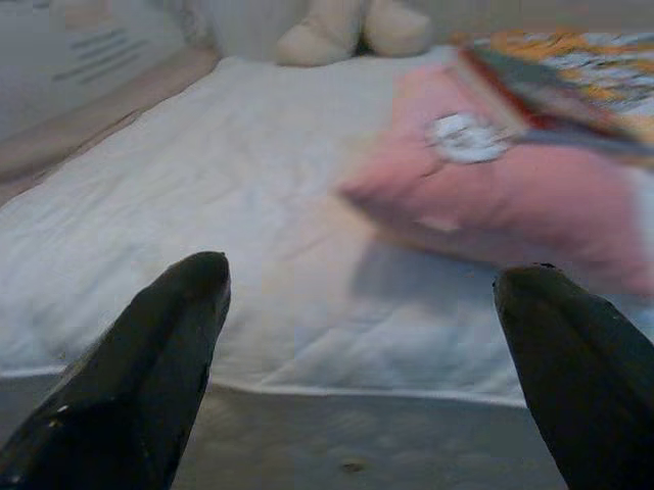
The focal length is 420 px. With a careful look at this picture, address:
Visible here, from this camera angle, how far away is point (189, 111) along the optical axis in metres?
0.90

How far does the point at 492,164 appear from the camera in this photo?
345mm

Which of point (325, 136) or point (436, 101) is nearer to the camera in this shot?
point (436, 101)

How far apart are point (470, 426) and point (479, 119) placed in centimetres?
30.2

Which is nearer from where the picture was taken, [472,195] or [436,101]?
[472,195]

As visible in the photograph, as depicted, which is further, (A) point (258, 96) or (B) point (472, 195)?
(A) point (258, 96)

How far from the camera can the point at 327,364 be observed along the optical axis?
40.1cm

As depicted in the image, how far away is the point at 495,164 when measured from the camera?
344 millimetres

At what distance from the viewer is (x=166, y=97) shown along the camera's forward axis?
102.7 centimetres

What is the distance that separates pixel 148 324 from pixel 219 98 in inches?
39.67

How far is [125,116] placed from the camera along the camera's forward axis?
90.1 cm

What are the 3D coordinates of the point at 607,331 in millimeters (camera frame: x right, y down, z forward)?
(46, 14, 68)

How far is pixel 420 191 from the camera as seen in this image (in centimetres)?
34.5

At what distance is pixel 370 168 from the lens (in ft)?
1.20

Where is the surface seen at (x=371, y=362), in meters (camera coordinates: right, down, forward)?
(0.040, 0.110, 0.395)

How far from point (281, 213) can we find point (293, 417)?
0.790ft

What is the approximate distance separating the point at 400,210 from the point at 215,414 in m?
0.29

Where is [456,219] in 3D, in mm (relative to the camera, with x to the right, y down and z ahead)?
(105, -23, 342)

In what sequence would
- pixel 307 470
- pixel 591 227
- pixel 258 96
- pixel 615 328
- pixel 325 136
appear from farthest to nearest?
pixel 258 96
pixel 325 136
pixel 307 470
pixel 591 227
pixel 615 328

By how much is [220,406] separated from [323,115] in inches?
23.56

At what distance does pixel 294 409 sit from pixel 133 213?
0.33 m

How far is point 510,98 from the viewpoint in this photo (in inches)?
15.33

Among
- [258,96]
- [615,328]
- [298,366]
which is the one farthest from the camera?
[258,96]
